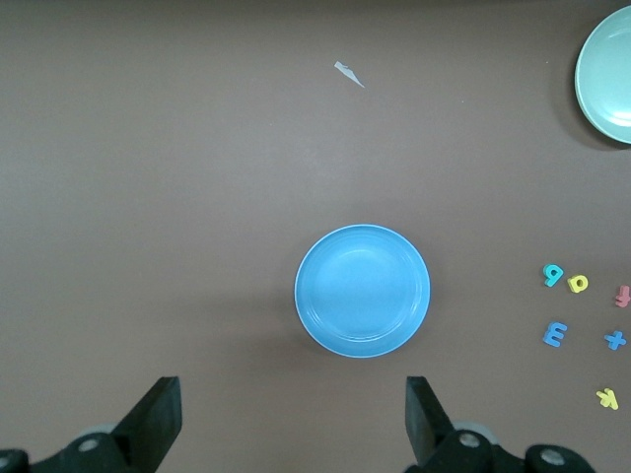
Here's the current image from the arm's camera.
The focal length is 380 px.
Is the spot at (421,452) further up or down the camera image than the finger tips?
Down

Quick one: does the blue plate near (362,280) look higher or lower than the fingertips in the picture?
Higher

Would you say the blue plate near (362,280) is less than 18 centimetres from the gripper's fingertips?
No

